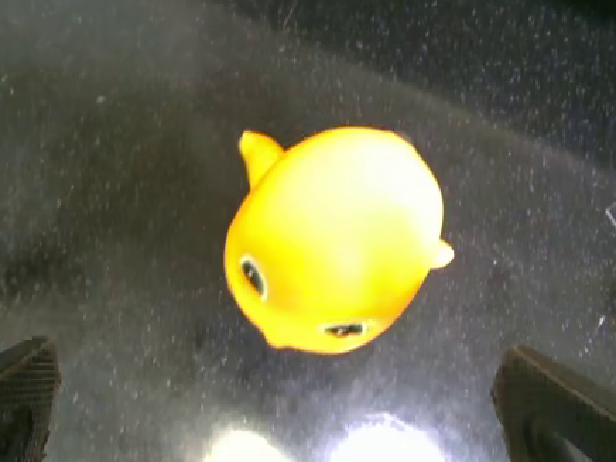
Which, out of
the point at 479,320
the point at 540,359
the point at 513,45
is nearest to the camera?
the point at 540,359

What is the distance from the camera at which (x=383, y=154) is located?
0.133 m

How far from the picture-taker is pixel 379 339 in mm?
256

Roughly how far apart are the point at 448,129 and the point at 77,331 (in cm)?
24.1

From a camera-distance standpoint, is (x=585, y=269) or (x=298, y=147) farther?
(x=585, y=269)

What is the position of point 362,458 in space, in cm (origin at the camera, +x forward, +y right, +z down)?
(24.6, 2.8, 12.0)

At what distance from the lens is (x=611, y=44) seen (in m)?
0.293

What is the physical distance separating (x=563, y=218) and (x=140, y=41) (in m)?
0.266

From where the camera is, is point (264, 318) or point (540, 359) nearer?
point (540, 359)

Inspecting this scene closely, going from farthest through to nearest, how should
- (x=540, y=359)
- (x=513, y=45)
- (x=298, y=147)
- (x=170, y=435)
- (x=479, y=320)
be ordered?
(x=513, y=45), (x=479, y=320), (x=170, y=435), (x=298, y=147), (x=540, y=359)

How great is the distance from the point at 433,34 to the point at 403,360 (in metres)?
0.192

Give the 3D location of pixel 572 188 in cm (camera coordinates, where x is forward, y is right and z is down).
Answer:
(27.8, 14.8, -2.4)

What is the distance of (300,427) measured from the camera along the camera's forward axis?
0.245 meters

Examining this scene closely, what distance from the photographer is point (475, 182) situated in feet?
0.898

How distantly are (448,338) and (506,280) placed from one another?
4.6 cm

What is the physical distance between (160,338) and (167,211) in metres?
0.072

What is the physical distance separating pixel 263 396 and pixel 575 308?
0.176 metres

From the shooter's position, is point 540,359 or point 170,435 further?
point 170,435

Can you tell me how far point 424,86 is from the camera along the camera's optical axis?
280 millimetres

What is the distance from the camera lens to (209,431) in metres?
0.240

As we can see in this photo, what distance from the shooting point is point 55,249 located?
0.246 metres

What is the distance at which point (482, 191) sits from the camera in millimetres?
273

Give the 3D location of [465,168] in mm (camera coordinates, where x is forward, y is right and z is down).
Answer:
(275, 89, -35)
